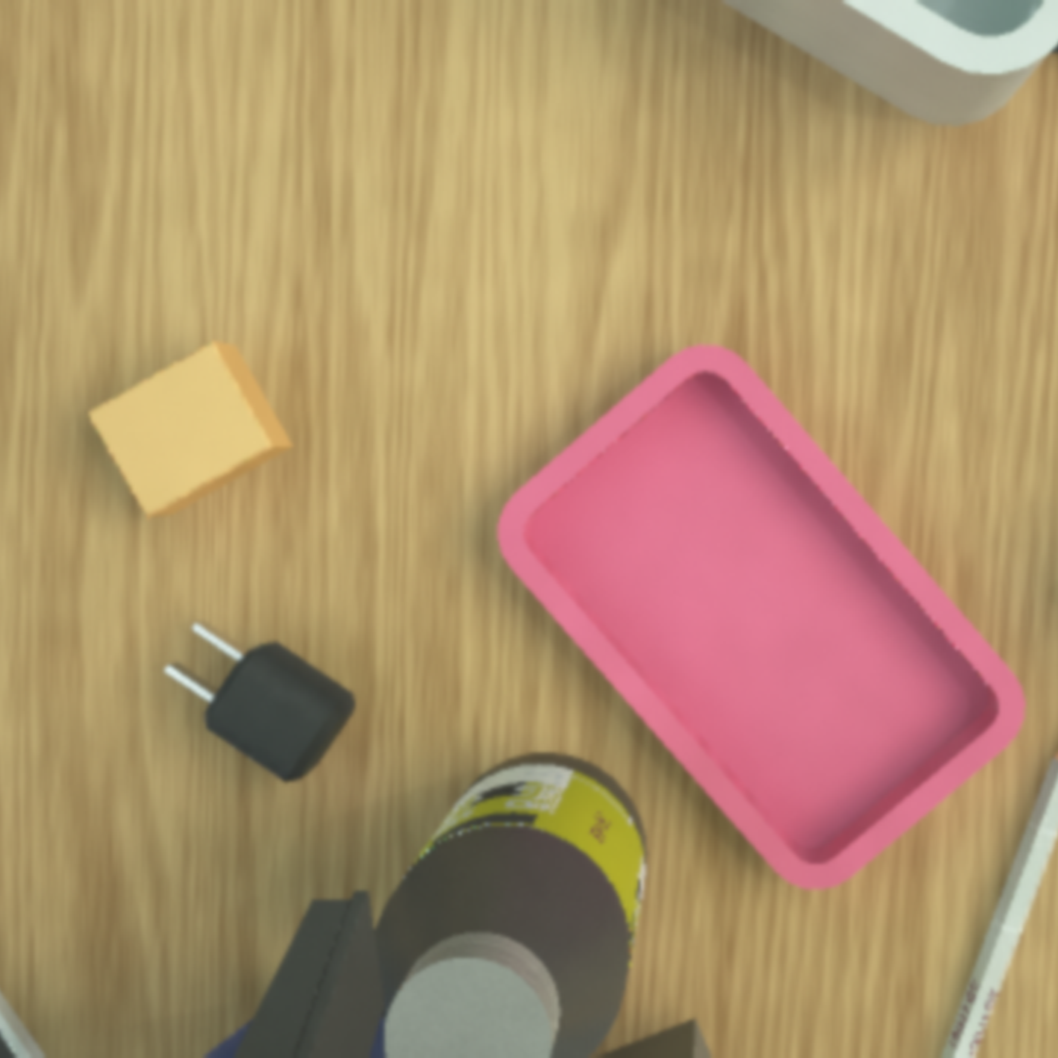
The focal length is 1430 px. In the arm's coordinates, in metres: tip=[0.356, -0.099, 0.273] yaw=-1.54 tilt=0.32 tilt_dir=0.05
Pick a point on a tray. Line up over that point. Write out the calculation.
Tray: at (762, 618)
Going straight down, the gripper lands at: (721, 613)
Gap right in the image: about 0.011 m
Gap up in the image: about -0.001 m
Image right, in the arm's axes = (cos(yaw), sin(yaw)) = (cos(-1.54), sin(-1.54)) = (0.031, -1.000)
Image up, in the arm's axes = (-sin(yaw), cos(yaw)) = (1.000, 0.031)
Move = gap right * image right + gap up * image up = 0.011 * (0.031, -1.000) + (-0.001) * (1.000, 0.031) = (-0.001, -0.011) m
Goal = tip + move = (0.356, -0.099) + (-0.001, -0.011) = (0.355, -0.110) m
Distance to move = sqrt((-0.001)^2 + (-0.011)^2) = 0.011 m
Already lined up (within 0.02 m)? 0.011 < 0.02, so yes
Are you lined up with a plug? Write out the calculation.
Plug: at (271, 706)
Going straight down, the gripper lands at: (721, 613)
Gap right in the image: about -0.110 m
Gap up in the image: about -0.017 m
Image right, in the arm's axes = (cos(yaw), sin(yaw)) = (cos(-1.54), sin(-1.54)) = (0.031, -1.000)
Image up, in the arm's axes = (-sin(yaw), cos(yaw)) = (1.000, 0.031)
Move = gap right * image right + gap up * image up = -0.110 * (0.031, -1.000) + (-0.017) * (1.000, 0.031) = (-0.020, 0.109) m
Goal = tip + move = (0.356, -0.099) + (-0.020, 0.109) = (0.336, 0.010) m
Distance to move = sqrt((-0.020)^2 + 0.109^2) = 0.111 m
Lined up (within 0.02 m)? 0.111 >= 0.02, so no
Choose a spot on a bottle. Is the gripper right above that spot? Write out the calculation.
Bottle: at (515, 918)
Going straight down, the gripper lands at: (721, 613)
Gap right in the image: about -0.040 m
Gap up in the image: about -0.046 m
Image right, in the arm's axes = (cos(yaw), sin(yaw)) = (cos(-1.54), sin(-1.54)) = (0.031, -1.000)
Image up, in the arm's axes = (-sin(yaw), cos(yaw)) = (1.000, 0.031)
Move = gap right * image right + gap up * image up = -0.040 * (0.031, -1.000) + (-0.046) * (1.000, 0.031) = (-0.047, 0.039) m
Goal = tip + move = (0.356, -0.099) + (-0.047, 0.039) = (0.309, -0.060) m
Distance to move = sqrt((-0.047)^2 + 0.039^2) = 0.061 m
Lined up (within 0.02 m)? 0.061 >= 0.02, so no
